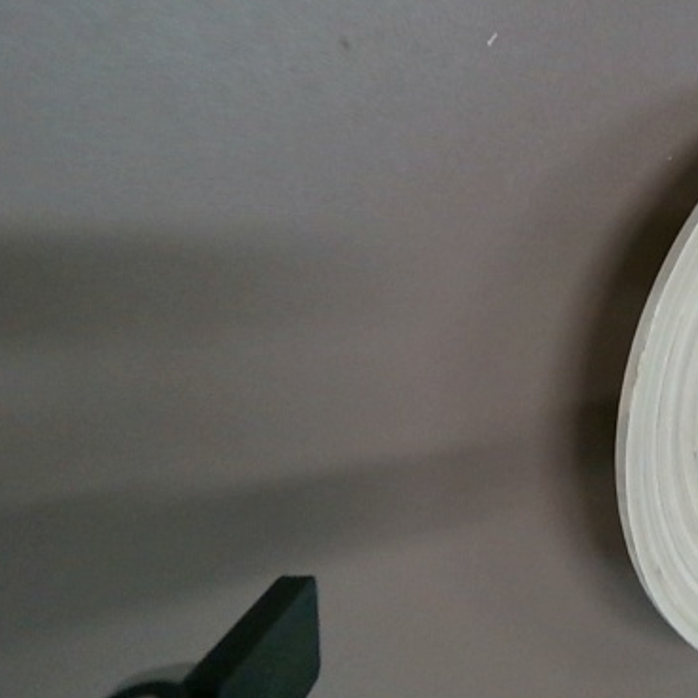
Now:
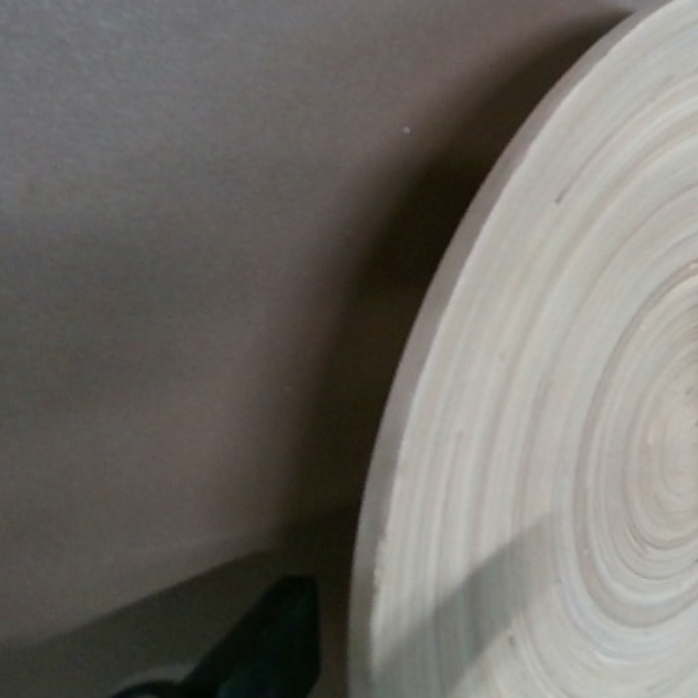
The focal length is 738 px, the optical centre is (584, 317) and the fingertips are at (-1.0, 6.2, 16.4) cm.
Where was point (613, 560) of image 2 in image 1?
out of view
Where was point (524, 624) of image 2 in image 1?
out of view
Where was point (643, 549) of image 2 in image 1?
out of view
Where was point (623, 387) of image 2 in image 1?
out of view
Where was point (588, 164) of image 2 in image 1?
out of view
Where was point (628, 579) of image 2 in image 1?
out of view
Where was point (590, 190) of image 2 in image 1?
out of view
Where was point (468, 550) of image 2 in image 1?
[677, 390]
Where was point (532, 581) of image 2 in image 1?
out of view
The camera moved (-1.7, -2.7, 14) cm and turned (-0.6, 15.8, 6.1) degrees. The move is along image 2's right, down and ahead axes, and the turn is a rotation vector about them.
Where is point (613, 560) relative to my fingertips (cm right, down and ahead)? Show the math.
Match in image 1: out of view, so can't triangulate
Depth by eye ≈ 23.2 cm
Right of the camera = (x − centre x) × depth / focal length = (613 − 584) × 23.2 / 738 = 0.9 cm
Down from the camera = (y − centre y) × depth / focal length = (560 − 317) × 23.2 / 738 = 7.6 cm
Offset = (right, down, depth) − fingertips = (0.9, 7.6, 23.2) − (-1.0, 6.2, 16.4) = (1.9, 1.4, 6.8) cm
Is that point where the fingertips would close? no
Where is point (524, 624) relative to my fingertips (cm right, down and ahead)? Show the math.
Match in image 1: out of view, so can't triangulate
Depth by eye ≈ 19.4 cm
Right of the camera = (x − centre x) × depth / focal length = (524 − 584) × 19.4 / 738 = -1.6 cm
Down from the camera = (y − centre y) × depth / focal length = (624 − 317) × 19.4 / 738 = 8.1 cm
Offset = (right, down, depth) − fingertips = (-1.6, 8.1, 19.4) − (-1.0, 6.2, 16.4) = (-0.6, 1.9, 3.0) cm
Is that point where the fingertips would close? no
